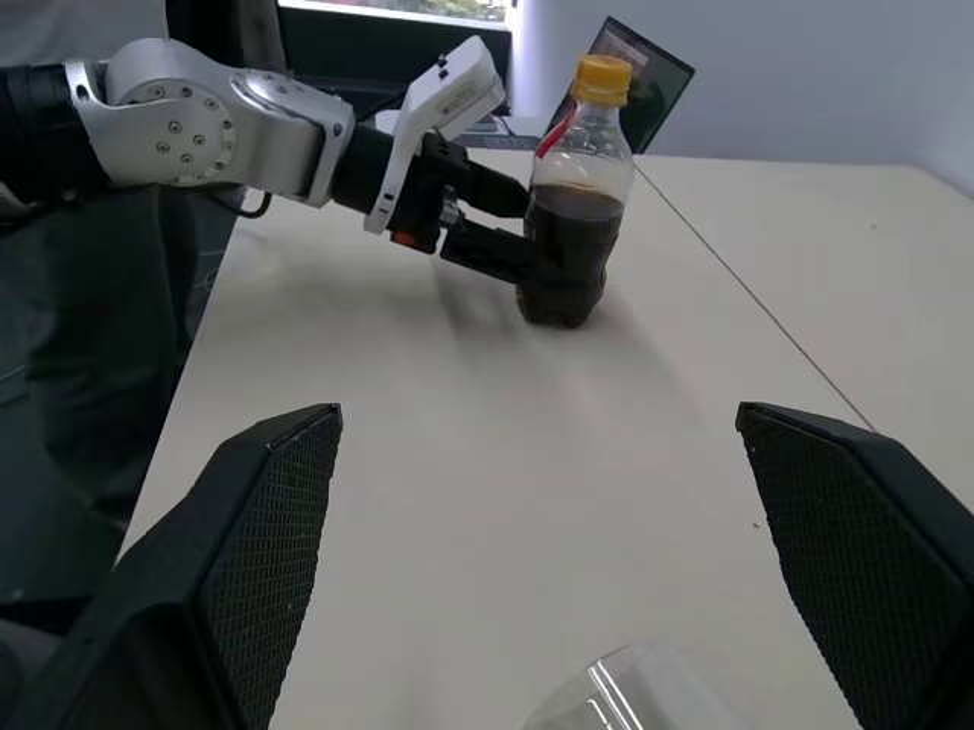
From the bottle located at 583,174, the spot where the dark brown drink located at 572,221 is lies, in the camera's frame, 0.4 cm left, 2.3 cm down and 1.4 cm forward.
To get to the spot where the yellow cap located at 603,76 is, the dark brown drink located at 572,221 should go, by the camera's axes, 1.2 cm right, 7.0 cm up and 2.8 cm back.
